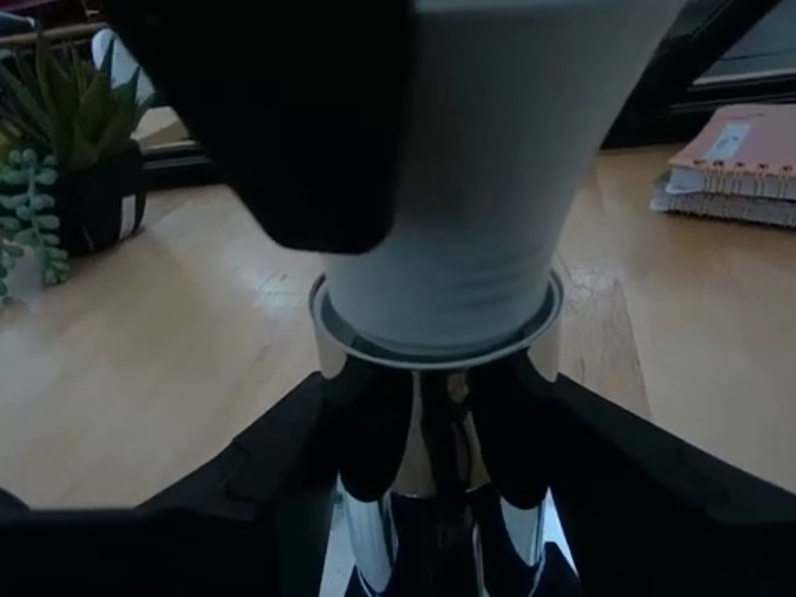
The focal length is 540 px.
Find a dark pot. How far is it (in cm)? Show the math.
Location: (98, 191)
Edge pixels: (60, 221), (142, 185)
Apparent span = √((142 − 60)² + (221 − 185)²) = 90 px
Actual span ≈ 5.7 cm
Distance from the camera = focal length × actual span / apparent span = 540 × 5.7 / 90 = 34.2 cm
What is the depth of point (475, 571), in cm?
9.3
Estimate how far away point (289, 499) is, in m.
0.07
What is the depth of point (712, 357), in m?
0.18
